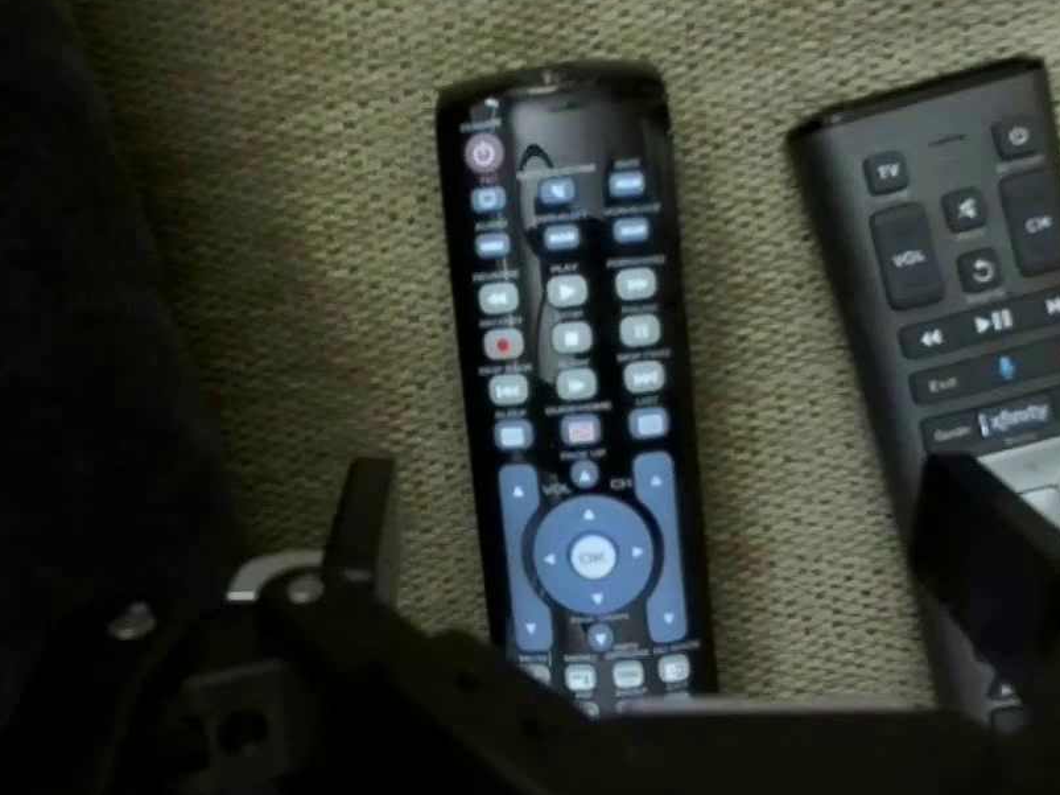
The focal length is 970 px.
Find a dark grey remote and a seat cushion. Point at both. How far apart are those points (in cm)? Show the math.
Dark grey remote: pixel (553, 132), depth ≈ 19.2 cm
Seat cushion: pixel (289, 3), depth ≈ 21.7 cm
Offset across the image ≈ 6.7 cm
Depth offset = 21.7 - 19.2 = 2.5 cm
Total distance = √(offset across the image² + depth offset²) = √(6.7² + 2.5²) = 7.2 cm
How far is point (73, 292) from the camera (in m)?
0.143
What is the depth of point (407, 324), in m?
0.220
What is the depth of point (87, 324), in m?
0.144
